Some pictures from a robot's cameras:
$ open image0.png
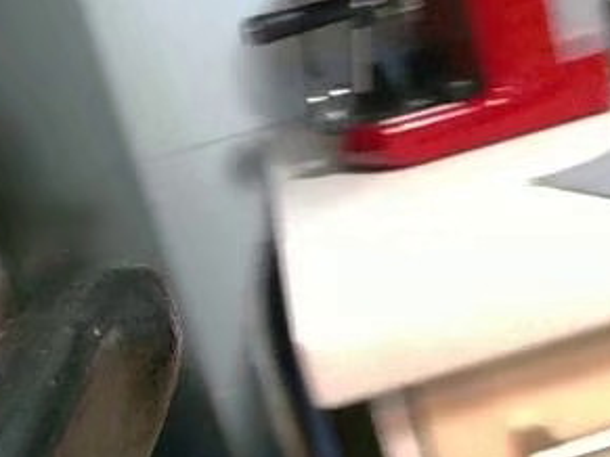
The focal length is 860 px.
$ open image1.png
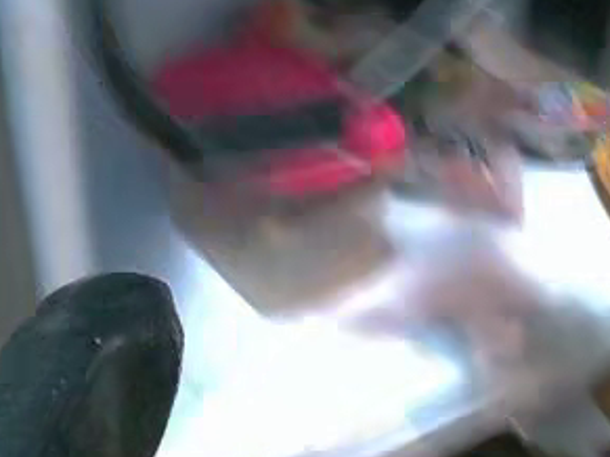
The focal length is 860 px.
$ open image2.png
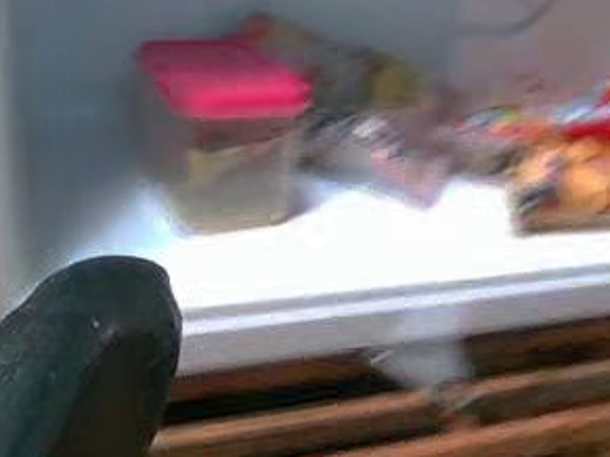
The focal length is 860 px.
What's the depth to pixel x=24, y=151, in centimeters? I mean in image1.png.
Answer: Estimated at 16.5 centimetres.
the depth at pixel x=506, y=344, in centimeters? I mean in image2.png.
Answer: Looks like 42.9 centimetres.
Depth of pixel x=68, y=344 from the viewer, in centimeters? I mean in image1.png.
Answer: Estimated at 7.6 centimetres.
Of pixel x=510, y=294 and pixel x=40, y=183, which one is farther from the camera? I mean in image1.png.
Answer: Pixel x=510, y=294 is deeper.
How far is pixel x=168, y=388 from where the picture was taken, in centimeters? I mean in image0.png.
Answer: About 10.4 centimetres from the camera.
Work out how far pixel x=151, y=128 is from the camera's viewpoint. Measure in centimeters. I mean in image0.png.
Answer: About 90.6 centimetres.
